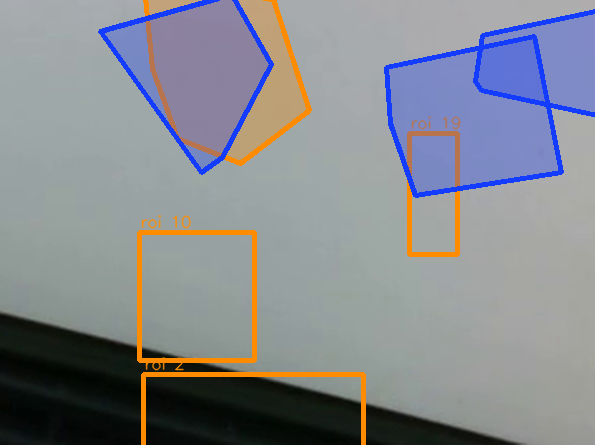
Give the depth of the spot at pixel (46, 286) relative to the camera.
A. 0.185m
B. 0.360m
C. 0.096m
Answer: B
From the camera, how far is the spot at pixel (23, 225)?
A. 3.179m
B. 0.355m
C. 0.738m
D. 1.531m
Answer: B
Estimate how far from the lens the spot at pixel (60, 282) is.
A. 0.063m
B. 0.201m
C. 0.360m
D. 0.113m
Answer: C
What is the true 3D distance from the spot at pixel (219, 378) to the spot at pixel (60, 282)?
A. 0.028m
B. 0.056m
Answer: B
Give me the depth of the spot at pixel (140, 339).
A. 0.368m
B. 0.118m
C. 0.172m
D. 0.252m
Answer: A
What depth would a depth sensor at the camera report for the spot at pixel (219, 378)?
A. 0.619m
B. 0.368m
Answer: B
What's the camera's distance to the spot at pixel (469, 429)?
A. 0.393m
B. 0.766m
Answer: A
